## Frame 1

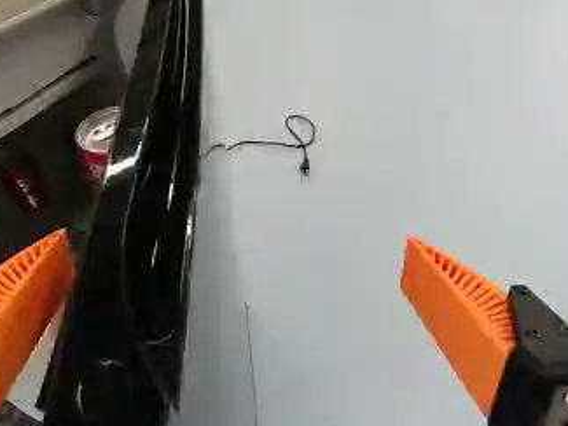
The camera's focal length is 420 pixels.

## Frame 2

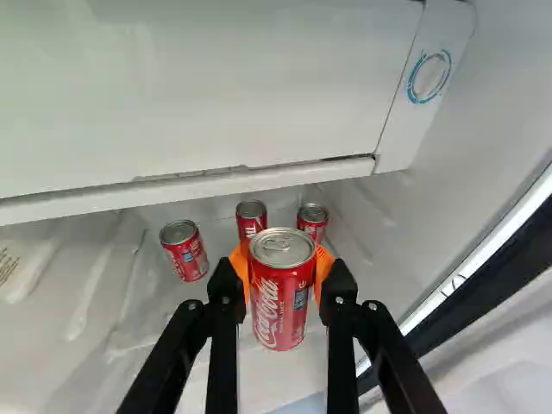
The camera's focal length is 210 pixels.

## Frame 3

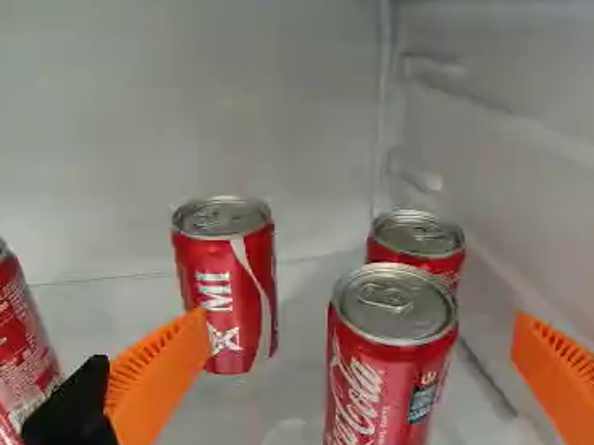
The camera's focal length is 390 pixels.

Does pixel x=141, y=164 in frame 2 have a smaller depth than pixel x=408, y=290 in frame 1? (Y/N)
Y

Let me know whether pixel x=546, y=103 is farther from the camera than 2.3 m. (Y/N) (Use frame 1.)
N

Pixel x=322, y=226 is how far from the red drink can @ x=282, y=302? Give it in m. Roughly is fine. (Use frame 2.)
0.22 m

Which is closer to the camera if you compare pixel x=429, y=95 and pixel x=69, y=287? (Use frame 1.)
pixel x=69, y=287

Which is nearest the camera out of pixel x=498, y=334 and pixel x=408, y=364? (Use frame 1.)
pixel x=498, y=334

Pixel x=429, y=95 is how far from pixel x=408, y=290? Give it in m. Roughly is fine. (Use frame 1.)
1.51 m

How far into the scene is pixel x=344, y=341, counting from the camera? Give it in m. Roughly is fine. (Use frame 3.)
0.15 m

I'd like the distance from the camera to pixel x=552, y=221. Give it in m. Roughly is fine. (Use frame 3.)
0.17 m

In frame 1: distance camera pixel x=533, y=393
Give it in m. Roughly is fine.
0.12 m

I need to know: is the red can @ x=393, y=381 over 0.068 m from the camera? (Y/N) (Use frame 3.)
Y

